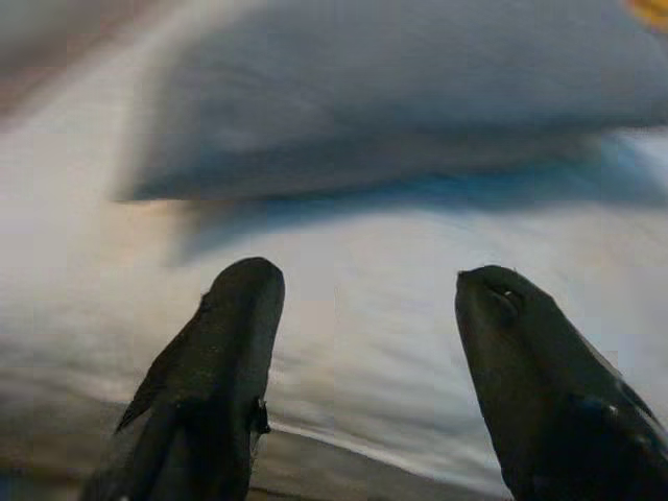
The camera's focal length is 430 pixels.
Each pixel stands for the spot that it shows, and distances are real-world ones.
Straight-line distance, the spot at pixel (339, 143) to the spot at pixel (408, 355): 16.3 cm.
The range from the camera to the spot at pixel (408, 355) is 31.1 cm.
In this photo, of the spot at pixel (339, 143) and the spot at pixel (25, 336), the more distant one is the spot at pixel (25, 336).
